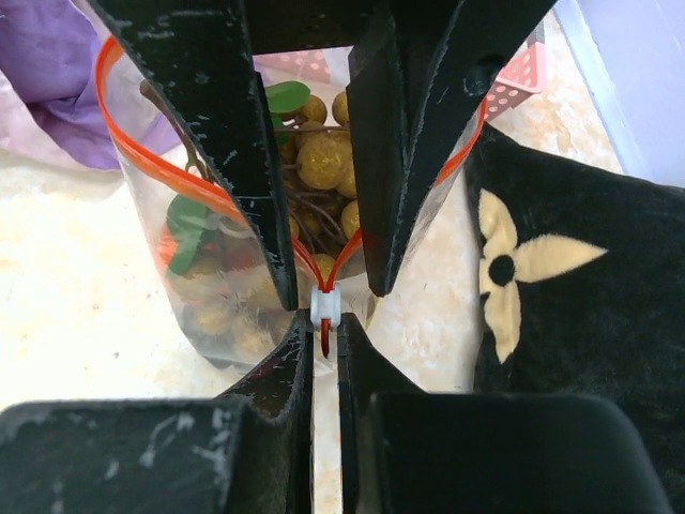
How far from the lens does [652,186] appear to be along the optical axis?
33.6 cm

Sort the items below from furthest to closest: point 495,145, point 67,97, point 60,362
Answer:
point 495,145
point 67,97
point 60,362

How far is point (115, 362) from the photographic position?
316 millimetres

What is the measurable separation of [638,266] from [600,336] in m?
0.059

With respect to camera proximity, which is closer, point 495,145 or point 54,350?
point 54,350

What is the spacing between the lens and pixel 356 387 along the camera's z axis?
0.267ft

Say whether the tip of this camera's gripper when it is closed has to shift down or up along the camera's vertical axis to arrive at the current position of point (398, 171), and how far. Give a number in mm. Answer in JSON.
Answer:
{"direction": "up", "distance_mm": 41}

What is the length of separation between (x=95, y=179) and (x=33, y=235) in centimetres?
6.3

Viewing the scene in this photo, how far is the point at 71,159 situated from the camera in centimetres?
30.2

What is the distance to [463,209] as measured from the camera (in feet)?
1.473

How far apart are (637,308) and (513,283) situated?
0.100 meters

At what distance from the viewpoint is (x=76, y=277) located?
321 mm

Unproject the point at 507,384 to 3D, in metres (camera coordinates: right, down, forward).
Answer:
(0.138, 0.104, 0.347)

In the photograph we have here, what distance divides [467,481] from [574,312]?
0.337 m

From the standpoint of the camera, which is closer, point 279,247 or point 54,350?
point 279,247

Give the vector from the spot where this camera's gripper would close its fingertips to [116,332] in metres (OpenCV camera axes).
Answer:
(-0.171, 0.035, 0.172)

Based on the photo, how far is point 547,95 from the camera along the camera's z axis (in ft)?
1.747

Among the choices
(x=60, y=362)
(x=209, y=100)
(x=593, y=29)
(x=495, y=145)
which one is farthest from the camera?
(x=593, y=29)

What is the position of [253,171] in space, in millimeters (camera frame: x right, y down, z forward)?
(-19, -19, 90)

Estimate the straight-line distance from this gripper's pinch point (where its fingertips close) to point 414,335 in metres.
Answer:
0.264

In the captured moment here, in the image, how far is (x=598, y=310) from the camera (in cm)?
30.9

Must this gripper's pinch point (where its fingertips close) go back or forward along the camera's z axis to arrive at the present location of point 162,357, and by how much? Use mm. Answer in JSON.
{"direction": "forward", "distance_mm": 178}

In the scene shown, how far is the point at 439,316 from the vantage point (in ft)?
1.346

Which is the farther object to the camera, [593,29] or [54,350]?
[593,29]

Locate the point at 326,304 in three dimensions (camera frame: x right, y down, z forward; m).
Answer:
(-0.005, 0.014, 0.136)

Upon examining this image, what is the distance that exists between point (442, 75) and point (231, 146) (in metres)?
0.042

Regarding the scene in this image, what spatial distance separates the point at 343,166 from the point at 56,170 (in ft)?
0.818
